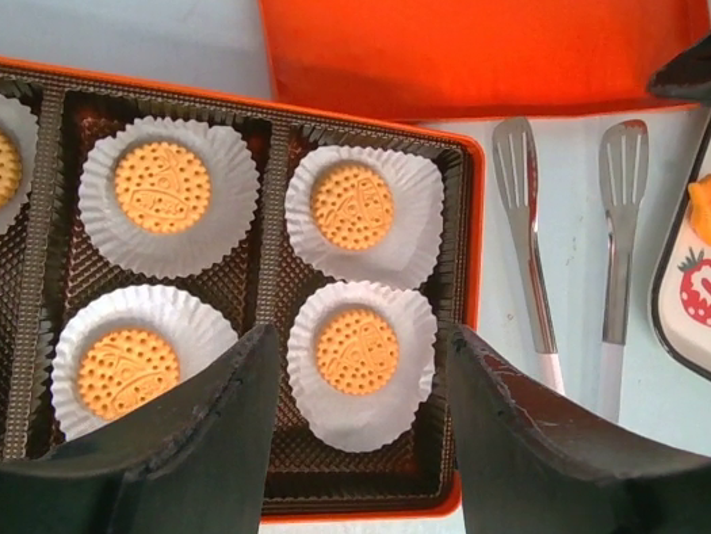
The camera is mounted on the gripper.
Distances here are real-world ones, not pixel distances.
Query: What distance separates the point at (397,354) from the point at (287,404)?
Result: They're about 6.7 centimetres apart.
Query: How far does the point at (160,99) lie from the point of view of this shot?
Result: Maybe 27.5 centimetres.
Query: Who's closer to the camera, the point at (240,73) or the point at (509,399)?
Result: The point at (509,399).
Query: I need the actual distance from the point at (53,151) to the point at (160,99), not the on-screen one.
Result: About 5.3 centimetres apart.
Query: the point at (287,404) further from lens than the point at (507,523)
(yes/no)
Result: yes
Query: does the point at (397,354) sit further than 80 centimetres away from the lens
(yes/no)
Result: no
Query: Taking depth into account, what's the distance between the point at (240,73) and the point at (507,523)?
Result: Close to 30.1 centimetres.
